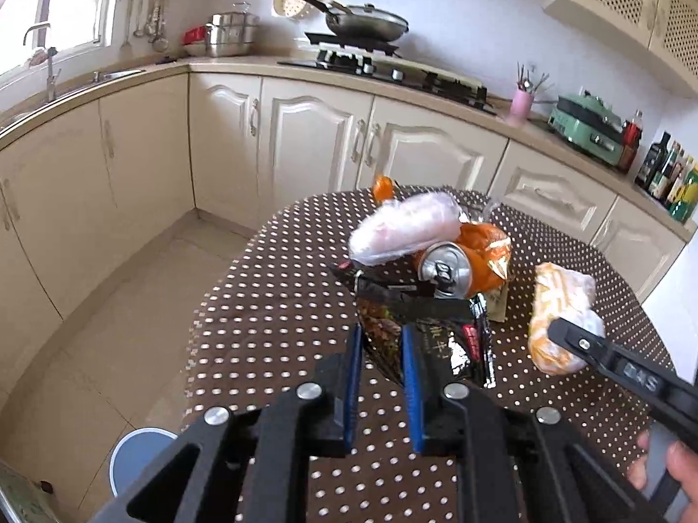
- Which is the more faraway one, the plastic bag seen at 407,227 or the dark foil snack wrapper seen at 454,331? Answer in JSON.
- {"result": "plastic bag"}
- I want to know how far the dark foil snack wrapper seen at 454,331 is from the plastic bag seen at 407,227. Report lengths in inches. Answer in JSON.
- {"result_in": 5.8}
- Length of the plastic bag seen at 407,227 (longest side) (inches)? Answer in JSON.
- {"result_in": 4.5}
